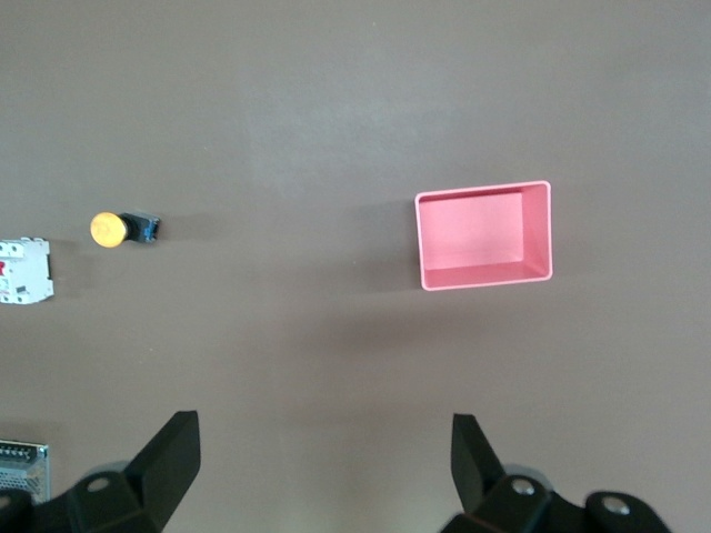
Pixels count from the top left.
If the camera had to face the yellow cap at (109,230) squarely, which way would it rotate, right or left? Left
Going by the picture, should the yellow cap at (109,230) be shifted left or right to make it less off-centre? Right
